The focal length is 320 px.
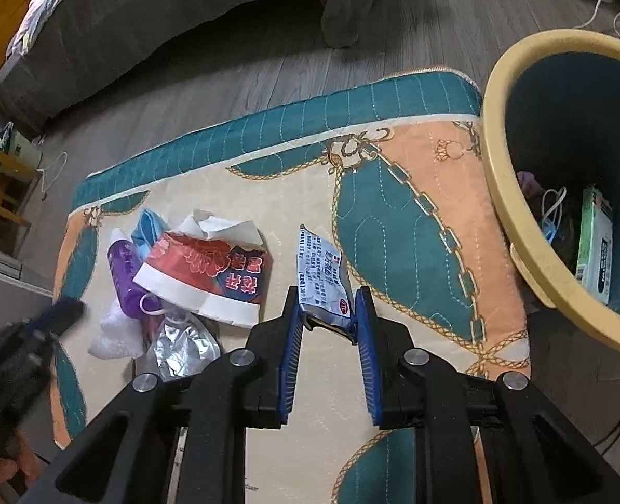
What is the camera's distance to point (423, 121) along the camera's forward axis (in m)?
0.204

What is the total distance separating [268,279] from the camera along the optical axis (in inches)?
8.90

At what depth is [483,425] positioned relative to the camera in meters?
0.063

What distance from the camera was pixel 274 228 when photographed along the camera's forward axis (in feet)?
0.769

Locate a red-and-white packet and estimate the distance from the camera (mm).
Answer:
(207,272), 223 mm

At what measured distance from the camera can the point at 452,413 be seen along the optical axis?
0.057 metres

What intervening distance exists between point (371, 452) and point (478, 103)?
0.262m

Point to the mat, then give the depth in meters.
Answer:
[385,203], 0.203 meters

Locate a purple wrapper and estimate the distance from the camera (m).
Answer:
(126, 272), 0.236 m

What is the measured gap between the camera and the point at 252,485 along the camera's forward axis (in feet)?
0.609

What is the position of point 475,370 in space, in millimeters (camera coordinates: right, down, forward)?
(90, 68, 152)

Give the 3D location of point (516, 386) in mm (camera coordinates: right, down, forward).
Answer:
(49, 34, 61)

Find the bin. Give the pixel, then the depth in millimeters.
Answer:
(531, 244), 136 millimeters

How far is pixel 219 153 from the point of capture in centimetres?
26.9

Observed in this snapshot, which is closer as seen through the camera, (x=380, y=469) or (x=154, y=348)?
(x=380, y=469)

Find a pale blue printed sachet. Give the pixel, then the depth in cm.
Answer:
[319,277], 12.1 cm

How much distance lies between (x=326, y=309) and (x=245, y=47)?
849 millimetres

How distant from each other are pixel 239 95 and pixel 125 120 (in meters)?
0.475

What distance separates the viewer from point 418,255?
18.6cm

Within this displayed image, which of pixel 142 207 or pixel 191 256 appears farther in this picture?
pixel 142 207

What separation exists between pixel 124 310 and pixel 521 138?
0.389 m

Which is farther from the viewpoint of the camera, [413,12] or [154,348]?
[413,12]
